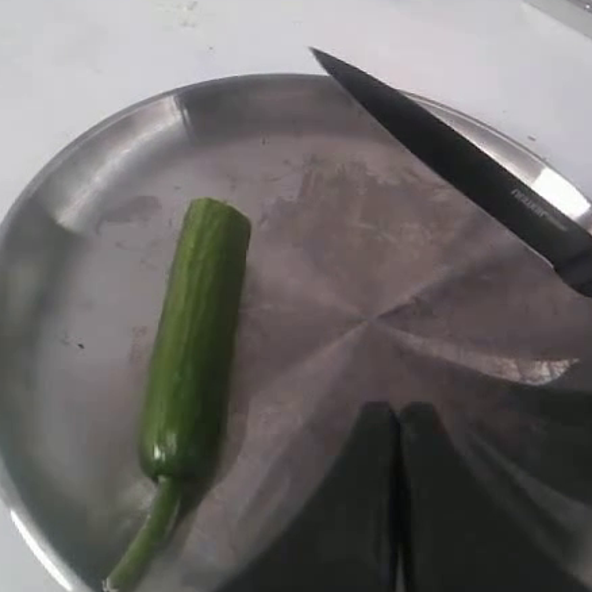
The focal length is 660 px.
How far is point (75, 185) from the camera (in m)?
0.245
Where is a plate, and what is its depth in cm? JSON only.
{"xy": [38, 250], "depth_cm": 22.6}
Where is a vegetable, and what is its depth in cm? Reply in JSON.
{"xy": [193, 337], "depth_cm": 20.9}
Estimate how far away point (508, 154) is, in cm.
32.9
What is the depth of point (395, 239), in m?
0.283
